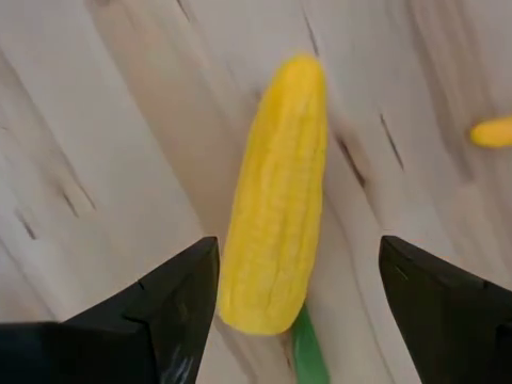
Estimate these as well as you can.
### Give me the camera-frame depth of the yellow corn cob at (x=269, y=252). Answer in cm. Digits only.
13.3

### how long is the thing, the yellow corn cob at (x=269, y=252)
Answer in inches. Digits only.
4.4

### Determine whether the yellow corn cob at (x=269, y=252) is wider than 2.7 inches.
No.

